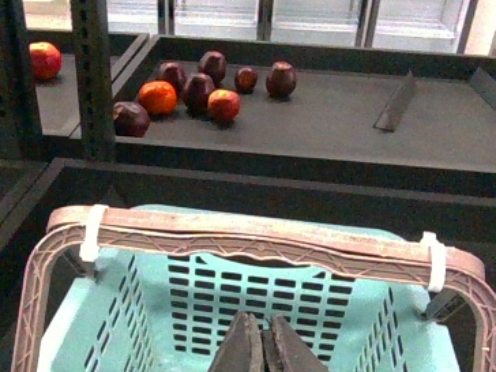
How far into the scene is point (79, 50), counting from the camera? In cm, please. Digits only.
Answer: 80.0
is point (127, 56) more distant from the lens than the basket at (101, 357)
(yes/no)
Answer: yes
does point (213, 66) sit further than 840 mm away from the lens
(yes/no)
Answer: yes
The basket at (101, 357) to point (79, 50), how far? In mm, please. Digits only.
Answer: 515
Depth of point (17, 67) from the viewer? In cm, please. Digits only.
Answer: 86.0
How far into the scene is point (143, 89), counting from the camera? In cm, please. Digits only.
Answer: 125.9
